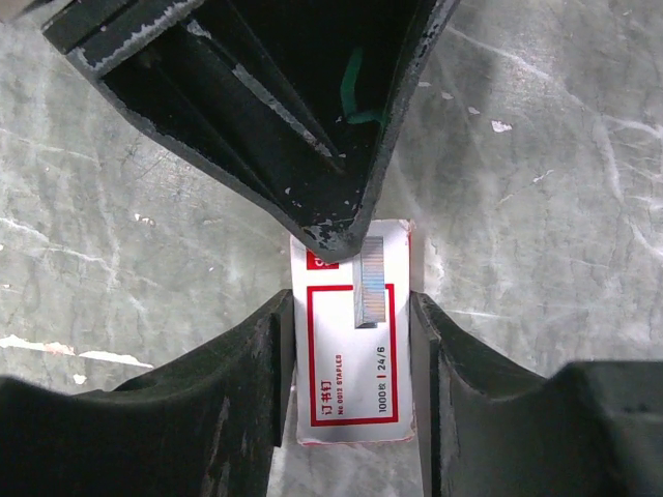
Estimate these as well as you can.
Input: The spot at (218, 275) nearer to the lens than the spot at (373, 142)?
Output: No.
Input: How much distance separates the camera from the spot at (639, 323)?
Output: 148 mm.
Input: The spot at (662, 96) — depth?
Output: 146 mm.
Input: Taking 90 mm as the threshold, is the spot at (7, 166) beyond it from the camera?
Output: Yes.
